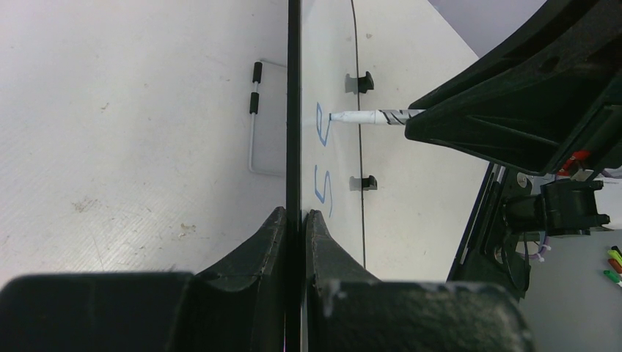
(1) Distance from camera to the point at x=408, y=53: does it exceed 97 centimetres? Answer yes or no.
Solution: No.
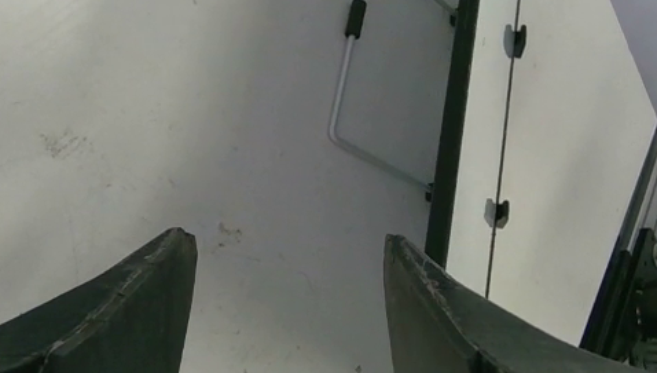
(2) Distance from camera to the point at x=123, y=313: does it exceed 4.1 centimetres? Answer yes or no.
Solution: Yes.
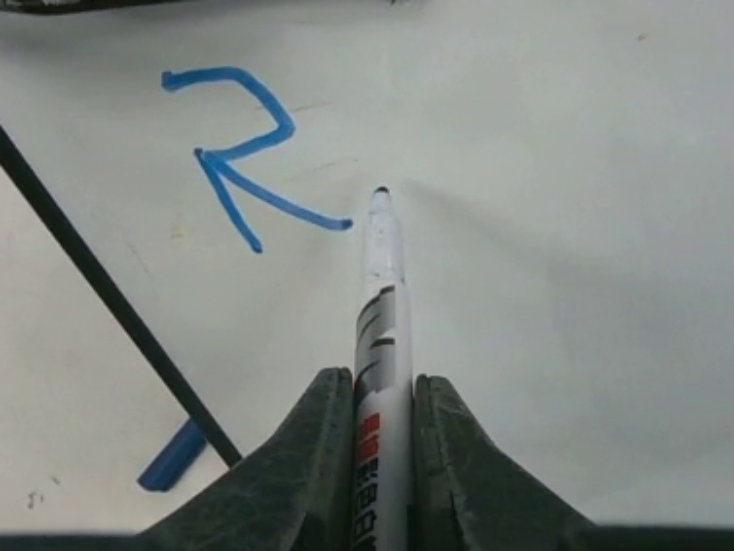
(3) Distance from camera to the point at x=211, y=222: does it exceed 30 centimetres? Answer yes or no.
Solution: No.
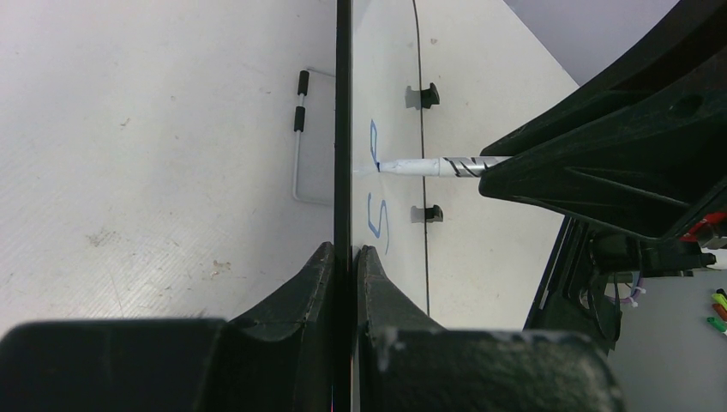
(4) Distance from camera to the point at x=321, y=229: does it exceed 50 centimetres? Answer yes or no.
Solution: No.
